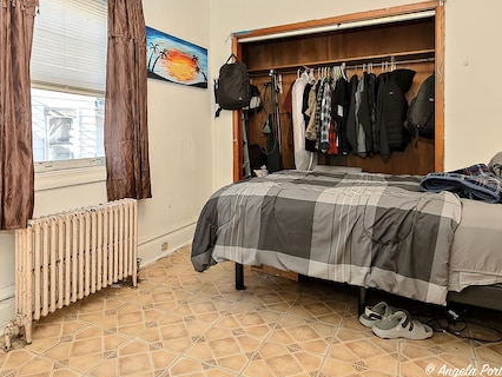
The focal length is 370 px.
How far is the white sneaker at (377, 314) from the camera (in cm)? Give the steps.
Edge pixels: (360, 323), (388, 304)
Real span across the line of sight ≈ 19.5 cm
Apparent span = √((388 − 360)² + (323 − 304)²) = 34 px
Distance from the camera = focal length × real span ÷ apparent span = 370 × 19.5 ÷ 34 = 212.2 cm
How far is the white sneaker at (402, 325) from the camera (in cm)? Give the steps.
Edge pixels: (371, 328), (433, 331)
Real span across the line of sight ≈ 33.0 cm
Apparent span = √((433 − 371)² + (331 − 328)²) = 62 px
Distance from the camera = focal length × real span ÷ apparent span = 370 × 33.0 ÷ 62 = 196.9 cm
